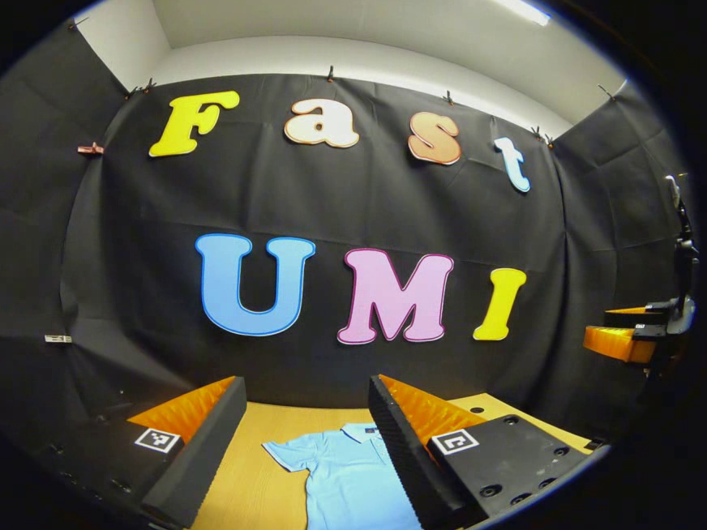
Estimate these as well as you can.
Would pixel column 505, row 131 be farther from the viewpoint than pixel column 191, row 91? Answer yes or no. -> Yes.
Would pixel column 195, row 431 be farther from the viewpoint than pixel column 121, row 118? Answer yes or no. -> No.
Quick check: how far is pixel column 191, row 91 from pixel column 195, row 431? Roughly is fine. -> 1120 mm.
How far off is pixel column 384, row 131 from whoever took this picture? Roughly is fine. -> 753 mm.
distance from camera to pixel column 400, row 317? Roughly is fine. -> 759 mm.
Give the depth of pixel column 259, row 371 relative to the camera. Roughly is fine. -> 705 mm.
